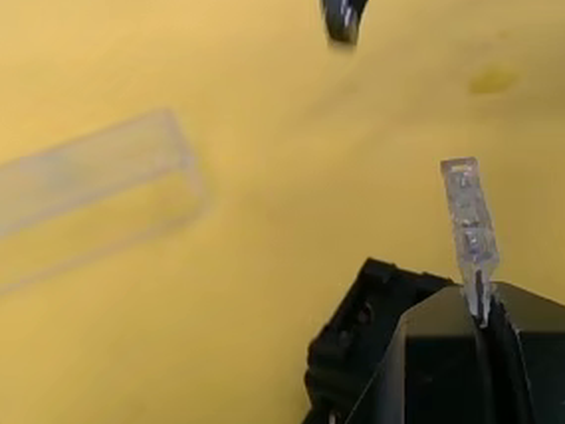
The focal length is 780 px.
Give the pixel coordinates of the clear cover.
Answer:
[56, 203]

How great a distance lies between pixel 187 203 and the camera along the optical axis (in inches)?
10.33

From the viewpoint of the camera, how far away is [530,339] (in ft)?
0.232

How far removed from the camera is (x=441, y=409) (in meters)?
0.067

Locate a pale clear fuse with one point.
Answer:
(468, 214)

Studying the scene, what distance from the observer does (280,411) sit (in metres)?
0.198

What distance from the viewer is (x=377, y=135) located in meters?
0.265

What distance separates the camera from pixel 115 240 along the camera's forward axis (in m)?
0.258

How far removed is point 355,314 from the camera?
18.2 cm

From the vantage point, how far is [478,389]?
0.068m
